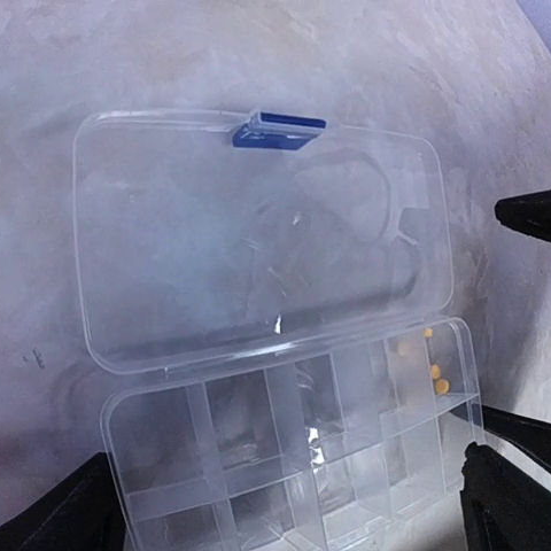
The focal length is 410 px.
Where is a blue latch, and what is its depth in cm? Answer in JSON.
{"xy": [278, 129], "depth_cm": 13.2}
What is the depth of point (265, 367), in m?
0.124
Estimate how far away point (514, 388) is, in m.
0.189
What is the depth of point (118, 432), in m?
0.100
